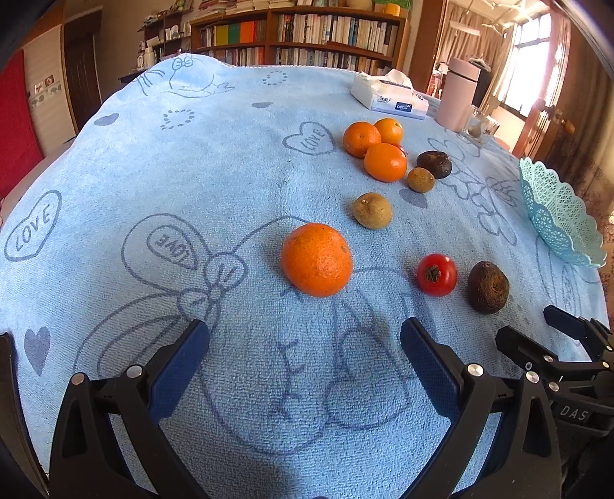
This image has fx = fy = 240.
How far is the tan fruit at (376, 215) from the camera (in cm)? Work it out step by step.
True span ≈ 2.7 cm
Edges: (360, 196), (385, 226)
Span in the image = √((385 - 360)² + (226 - 196)²) = 39 px
Depth = focal length · true span / span in the image = 240 · 2.7 / 39 = 16.6 cm
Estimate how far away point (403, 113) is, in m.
0.340
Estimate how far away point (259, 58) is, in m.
1.187
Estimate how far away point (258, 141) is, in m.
0.227
